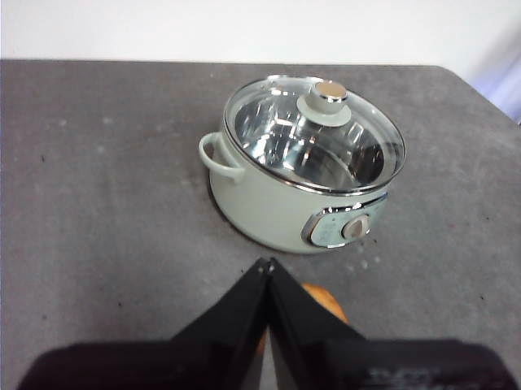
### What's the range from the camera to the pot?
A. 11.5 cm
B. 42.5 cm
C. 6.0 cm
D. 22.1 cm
B

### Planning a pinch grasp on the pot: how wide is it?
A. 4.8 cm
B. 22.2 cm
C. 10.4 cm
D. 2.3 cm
B

